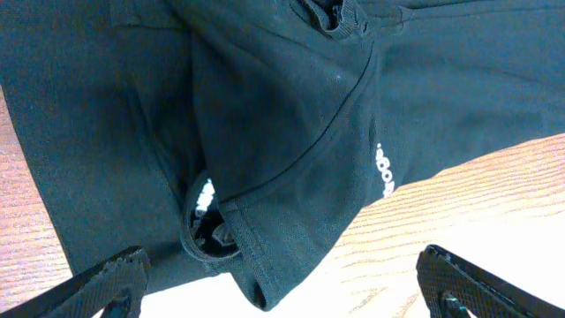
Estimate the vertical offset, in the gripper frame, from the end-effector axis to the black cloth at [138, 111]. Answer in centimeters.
2.1 cm up.
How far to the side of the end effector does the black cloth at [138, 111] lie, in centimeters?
9.0 cm left.
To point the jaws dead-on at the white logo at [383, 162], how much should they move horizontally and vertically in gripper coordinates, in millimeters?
74 mm right, then 24 mm down.
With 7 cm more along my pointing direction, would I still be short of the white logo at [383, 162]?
Yes.
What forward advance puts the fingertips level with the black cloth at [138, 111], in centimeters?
Roughly 10.1 cm.
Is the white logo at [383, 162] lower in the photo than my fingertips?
No.
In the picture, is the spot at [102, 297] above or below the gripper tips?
Below.
